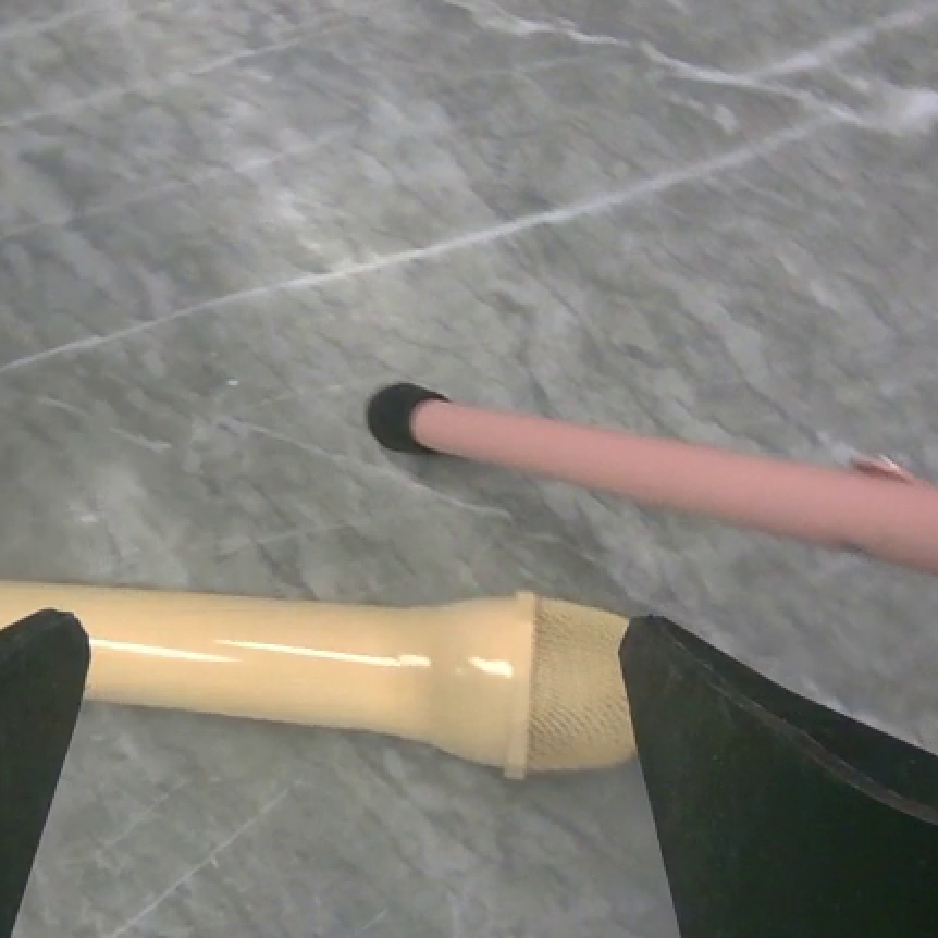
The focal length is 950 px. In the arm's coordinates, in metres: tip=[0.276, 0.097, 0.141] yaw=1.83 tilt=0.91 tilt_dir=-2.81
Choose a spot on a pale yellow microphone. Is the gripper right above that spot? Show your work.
Pale yellow microphone: at (484, 675)
Where the gripper would land: (403, 602)
Gap right in the picture ~ 0.022 m
Gap up in the picture ~ -0.017 m
Picture right, in the arm's axes = (cos(yaw), sin(yaw)) = (cos(1.83), sin(1.83)) = (-0.256, 0.967)
Picture up, in the arm's axes = (-sin(yaw), cos(yaw)) = (-0.967, -0.256)
Move = gap right * picture right + gap up * picture up = 0.022 * (-0.256, 0.967) + (-0.017) * (-0.967, -0.256) = (0.011, 0.026) m
New position = tip + move = (0.276, 0.097) + (0.011, 0.026) = (0.287, 0.123) m
Length of the move = sqrt(0.011**2 + 0.026**2) = 0.028 m
Lined up (within 0.02 m)? 0.028 >= 0.02, so no
